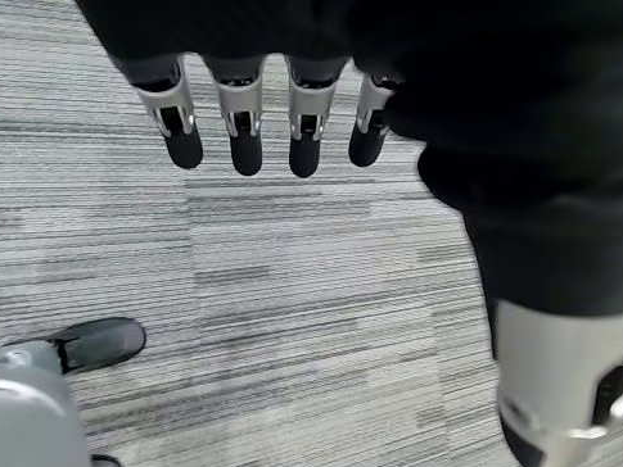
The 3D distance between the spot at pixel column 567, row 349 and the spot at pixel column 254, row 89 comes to 14 cm.
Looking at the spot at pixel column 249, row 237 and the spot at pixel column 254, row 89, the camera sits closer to the spot at pixel column 254, row 89.
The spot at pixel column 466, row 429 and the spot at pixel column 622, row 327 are 85 cm apart.
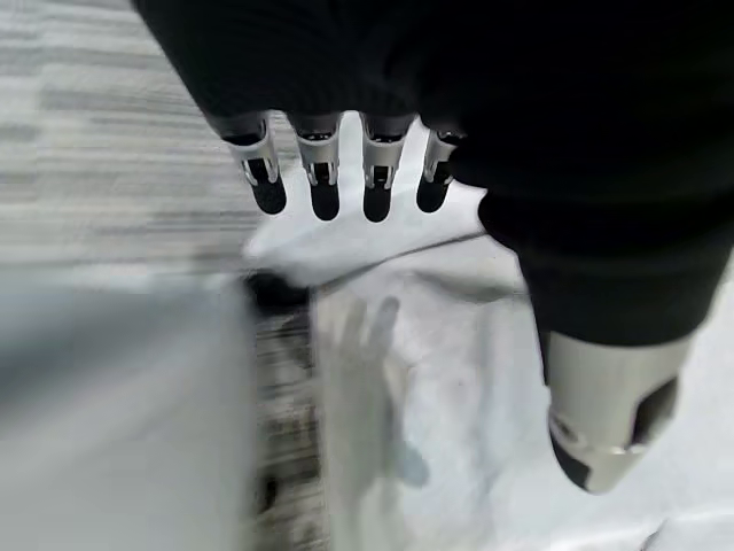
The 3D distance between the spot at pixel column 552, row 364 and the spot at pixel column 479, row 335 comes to 16 cm.
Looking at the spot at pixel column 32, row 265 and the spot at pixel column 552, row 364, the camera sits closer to the spot at pixel column 552, row 364.
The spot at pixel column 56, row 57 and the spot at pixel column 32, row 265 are 33 cm apart.
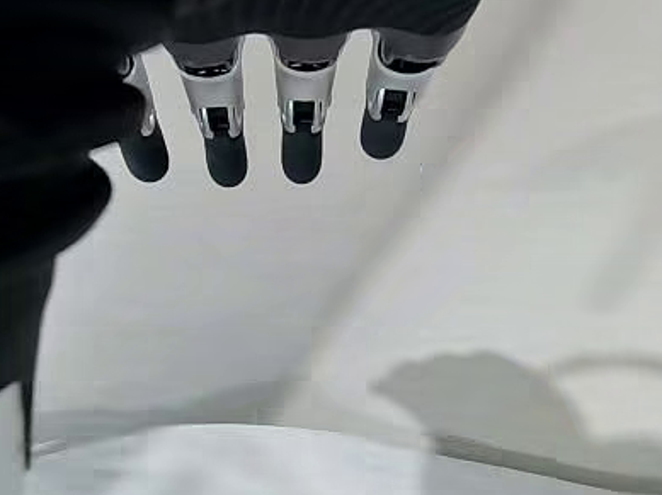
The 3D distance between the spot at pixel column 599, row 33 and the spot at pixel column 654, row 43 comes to 5 cm.
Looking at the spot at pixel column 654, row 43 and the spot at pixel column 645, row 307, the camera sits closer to the spot at pixel column 645, row 307.
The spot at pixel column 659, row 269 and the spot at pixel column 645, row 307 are 2 cm apart.
